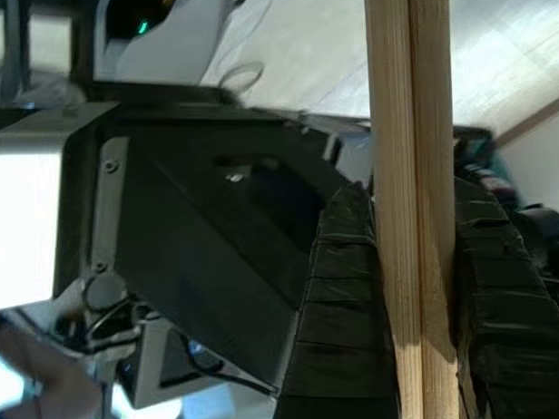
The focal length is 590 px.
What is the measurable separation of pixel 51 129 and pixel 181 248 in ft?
0.40

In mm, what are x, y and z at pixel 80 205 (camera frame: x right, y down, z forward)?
(-148, -2, 468)

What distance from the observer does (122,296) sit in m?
0.54

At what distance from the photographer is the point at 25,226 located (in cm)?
44.3

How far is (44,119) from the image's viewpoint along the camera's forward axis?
0.44 metres

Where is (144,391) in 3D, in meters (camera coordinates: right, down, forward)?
(-0.126, 0.173, 0.570)

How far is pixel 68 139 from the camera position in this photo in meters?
0.43

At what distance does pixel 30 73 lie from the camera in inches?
32.37

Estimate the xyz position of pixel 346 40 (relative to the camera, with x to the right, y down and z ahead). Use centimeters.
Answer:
(17.0, -42.5, 150.1)

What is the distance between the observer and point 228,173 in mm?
443

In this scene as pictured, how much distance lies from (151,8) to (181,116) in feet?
1.58

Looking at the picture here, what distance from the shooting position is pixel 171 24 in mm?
920

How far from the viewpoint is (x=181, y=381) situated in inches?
23.40

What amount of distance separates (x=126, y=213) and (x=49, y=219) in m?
0.05

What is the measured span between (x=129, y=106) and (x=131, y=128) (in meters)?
0.05

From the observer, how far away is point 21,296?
0.47 meters
